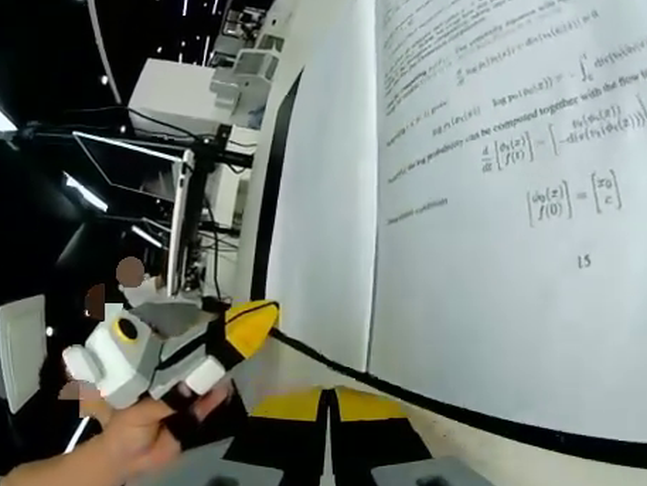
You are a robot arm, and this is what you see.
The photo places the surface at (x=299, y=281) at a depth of 205 millimeters.
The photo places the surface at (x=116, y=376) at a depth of 181 millimeters.
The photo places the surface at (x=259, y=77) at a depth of 2984 millimeters.
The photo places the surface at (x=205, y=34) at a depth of 3964 millimeters.
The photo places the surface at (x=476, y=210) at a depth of 72 millimeters.
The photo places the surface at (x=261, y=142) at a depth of 555 millimeters.
